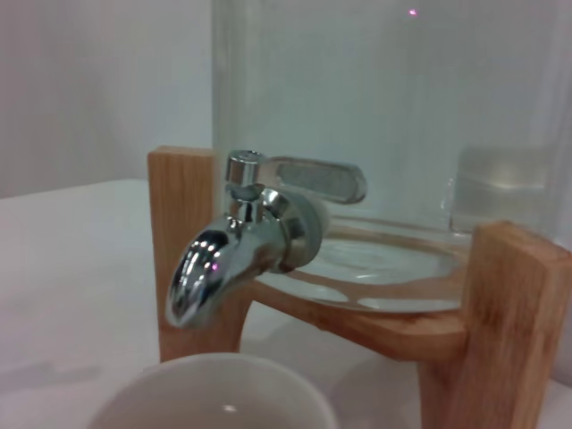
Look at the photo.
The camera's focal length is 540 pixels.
The nearer to the camera, of the spot at (94, 113) and the spot at (283, 163), is the spot at (283, 163).
distance from the spot at (148, 345) to the spot at (328, 185) is roughly 25.0 cm
As far as I can tell, the spot at (328, 185) is 15.5 cm from the camera.
A straight line from the spot at (94, 113) to the spot at (181, 185) would be 54.9 cm long.
From the lens, the spot at (181, 185) is about 27.0 cm away.
The distance separating the spot at (246, 227) and the spot at (283, 163) is roughly 2.9 cm.
